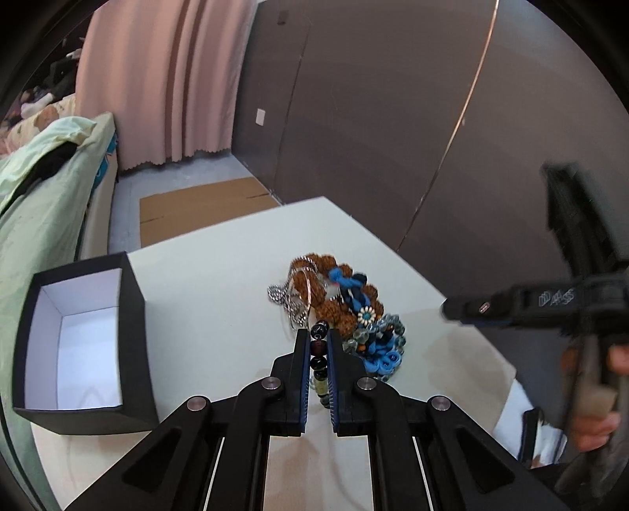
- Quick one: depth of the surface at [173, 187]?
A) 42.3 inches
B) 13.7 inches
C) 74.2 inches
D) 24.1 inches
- A
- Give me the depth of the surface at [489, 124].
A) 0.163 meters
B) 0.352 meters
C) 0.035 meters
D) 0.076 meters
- B
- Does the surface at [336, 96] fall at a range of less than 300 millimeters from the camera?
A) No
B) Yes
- A
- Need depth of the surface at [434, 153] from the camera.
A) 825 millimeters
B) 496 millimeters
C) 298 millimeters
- B
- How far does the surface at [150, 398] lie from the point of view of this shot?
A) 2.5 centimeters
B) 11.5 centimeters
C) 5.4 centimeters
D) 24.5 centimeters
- B
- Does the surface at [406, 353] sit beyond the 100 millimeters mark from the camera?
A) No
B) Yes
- B
